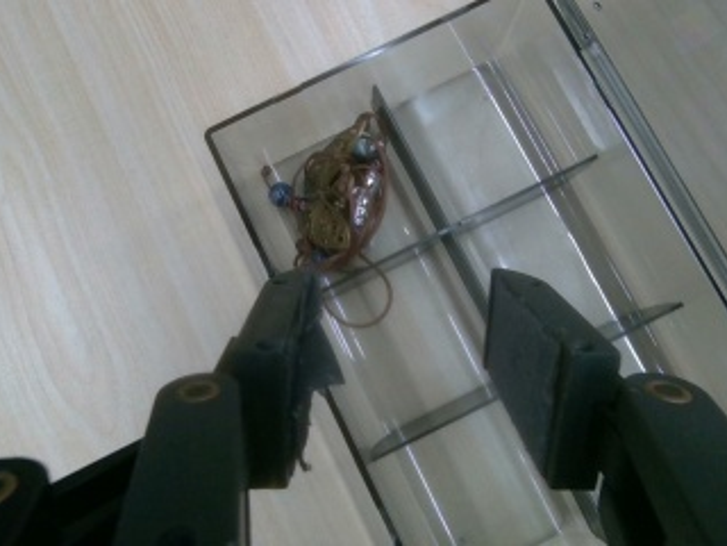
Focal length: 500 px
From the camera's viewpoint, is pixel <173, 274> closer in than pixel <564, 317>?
No

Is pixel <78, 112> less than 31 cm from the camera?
Yes

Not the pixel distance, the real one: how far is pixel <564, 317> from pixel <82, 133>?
21.2 cm

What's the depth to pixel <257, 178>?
20.5 cm

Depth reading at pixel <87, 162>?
20.8 cm

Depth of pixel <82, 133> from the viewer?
21.0 cm

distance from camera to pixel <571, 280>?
19.4 cm

